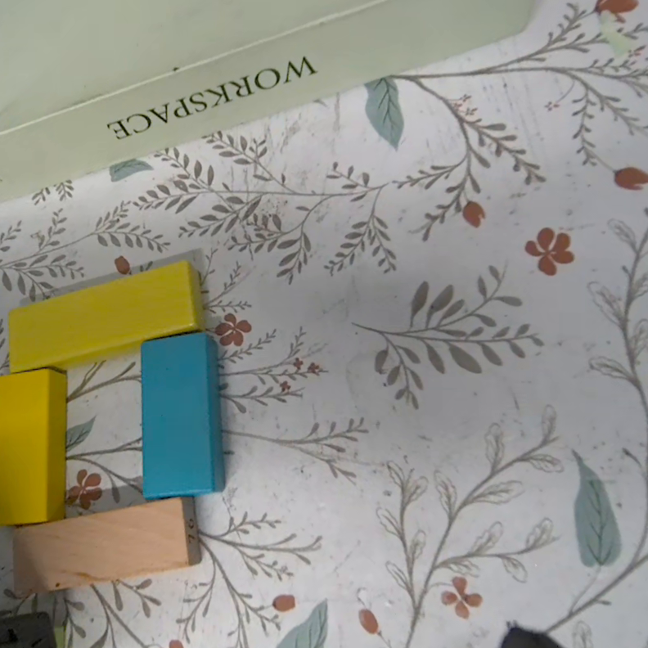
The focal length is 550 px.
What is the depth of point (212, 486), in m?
0.21
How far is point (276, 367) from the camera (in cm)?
23.0
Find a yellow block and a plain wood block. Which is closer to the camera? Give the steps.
Yellow block: at (87, 325), depth ~ 24.1 cm
Plain wood block: at (126, 543), depth ~ 21.3 cm
Compare the depths: 21.3 < 24.1
Answer: plain wood block
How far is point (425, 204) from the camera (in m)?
0.23
